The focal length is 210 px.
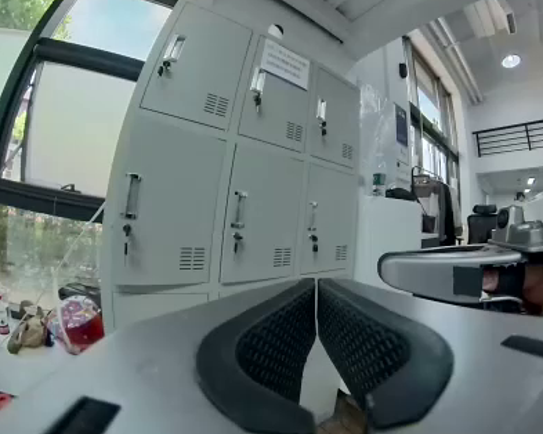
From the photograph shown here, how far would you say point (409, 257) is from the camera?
133mm

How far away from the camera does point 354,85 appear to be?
85.4 cm

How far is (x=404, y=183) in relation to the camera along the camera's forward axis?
2.001 meters

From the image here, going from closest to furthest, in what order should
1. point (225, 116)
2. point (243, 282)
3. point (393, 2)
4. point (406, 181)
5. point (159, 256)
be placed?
1. point (159, 256)
2. point (225, 116)
3. point (243, 282)
4. point (393, 2)
5. point (406, 181)

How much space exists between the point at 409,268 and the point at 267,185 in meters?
0.575

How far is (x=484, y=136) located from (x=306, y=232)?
6.611 metres

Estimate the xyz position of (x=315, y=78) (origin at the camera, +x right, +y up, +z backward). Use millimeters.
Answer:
(170, 580, -739)

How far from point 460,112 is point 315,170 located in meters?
6.196

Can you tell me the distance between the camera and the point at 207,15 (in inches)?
20.04

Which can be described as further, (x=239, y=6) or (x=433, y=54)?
(x=433, y=54)

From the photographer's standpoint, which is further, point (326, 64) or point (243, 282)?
point (326, 64)

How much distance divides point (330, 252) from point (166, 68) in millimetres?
854

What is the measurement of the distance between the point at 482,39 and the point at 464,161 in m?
3.053

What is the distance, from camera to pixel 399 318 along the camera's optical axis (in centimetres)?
6.2

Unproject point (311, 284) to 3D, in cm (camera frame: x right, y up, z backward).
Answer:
(2.0, -3.5, -10.6)

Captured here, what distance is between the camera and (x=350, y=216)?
87.4 centimetres

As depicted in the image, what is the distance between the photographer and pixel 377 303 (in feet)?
0.251

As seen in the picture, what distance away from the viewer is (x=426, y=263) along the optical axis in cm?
12.1

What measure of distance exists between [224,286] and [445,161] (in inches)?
192.36

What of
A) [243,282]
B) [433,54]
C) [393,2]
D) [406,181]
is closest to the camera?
[243,282]

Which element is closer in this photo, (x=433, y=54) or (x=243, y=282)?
(x=243, y=282)

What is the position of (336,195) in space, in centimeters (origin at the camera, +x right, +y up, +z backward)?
(26.5, 8.4, -82.7)

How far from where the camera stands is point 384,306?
2.87 inches
